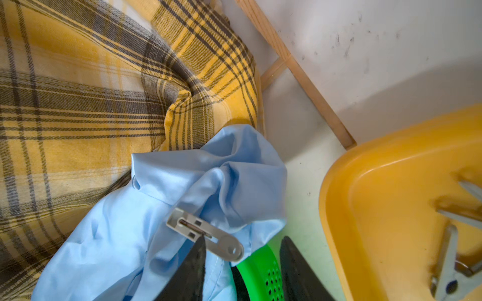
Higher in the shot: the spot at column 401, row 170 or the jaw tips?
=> The spot at column 401, row 170
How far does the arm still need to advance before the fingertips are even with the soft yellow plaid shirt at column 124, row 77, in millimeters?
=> Approx. 172 mm
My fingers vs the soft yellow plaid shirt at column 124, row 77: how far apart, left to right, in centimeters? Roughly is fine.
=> Left: 16 cm
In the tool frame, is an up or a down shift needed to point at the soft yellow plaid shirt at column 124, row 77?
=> Up
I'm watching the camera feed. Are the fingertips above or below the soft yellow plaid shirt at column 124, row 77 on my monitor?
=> Below
